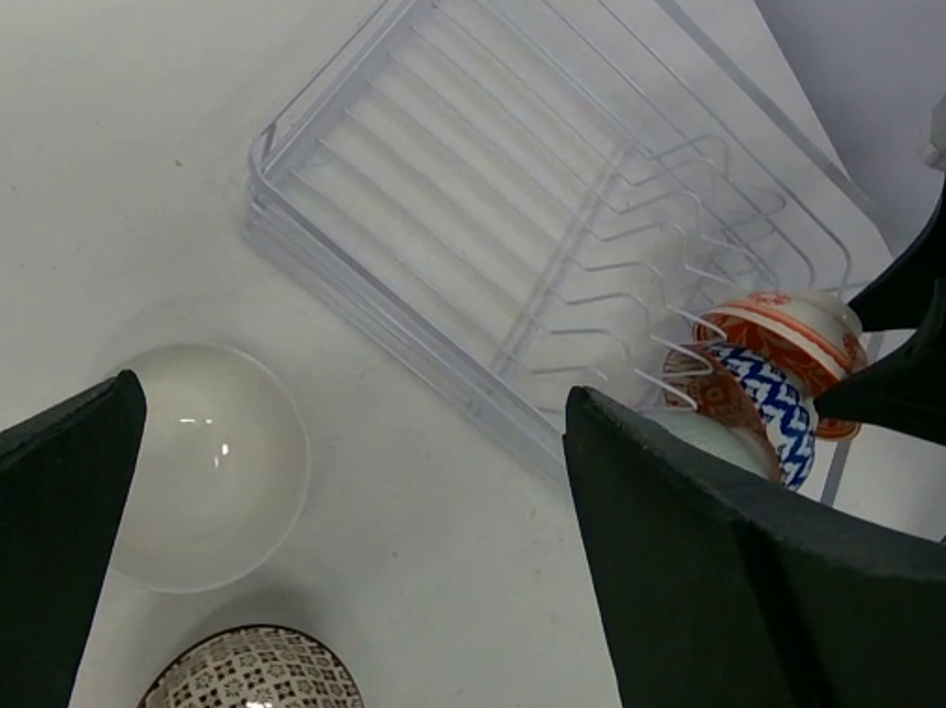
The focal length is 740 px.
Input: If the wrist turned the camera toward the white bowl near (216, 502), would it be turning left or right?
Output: Left
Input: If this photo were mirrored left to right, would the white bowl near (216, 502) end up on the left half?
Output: No
